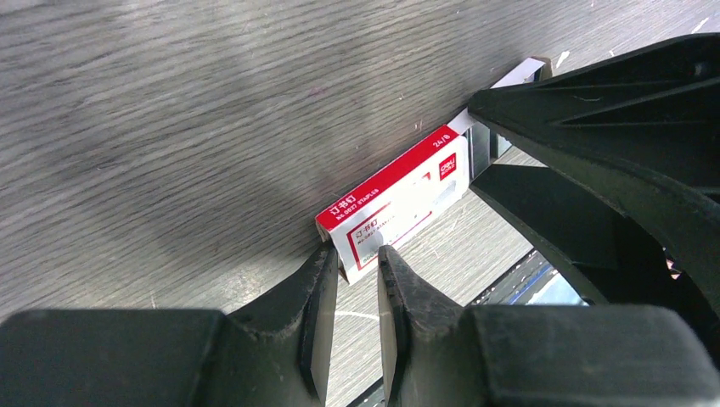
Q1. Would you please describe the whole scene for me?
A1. A small red-and-white cardboard box with printed text lies on a grey wood-grain surface, with its end pulled open. Black gripper fingers reach in from the right and touch the open end, while two more dark gripper tips are at the bottom near the other end. Part of another object, dark with some blue and white, is visible at the lower right.

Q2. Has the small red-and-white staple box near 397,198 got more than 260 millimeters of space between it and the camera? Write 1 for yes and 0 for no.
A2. 0

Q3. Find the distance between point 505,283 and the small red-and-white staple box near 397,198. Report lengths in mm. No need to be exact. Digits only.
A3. 244

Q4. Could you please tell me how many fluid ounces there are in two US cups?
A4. There are 16 US fluid ounces in two US cups.

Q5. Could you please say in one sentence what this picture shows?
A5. It shows black gripper fingers handling a small red-and-white box on a grey wood-grain surface.

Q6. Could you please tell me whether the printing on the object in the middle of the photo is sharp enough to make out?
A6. Some of the larger printing can be made out, but the smaller text is soft and hard to read.

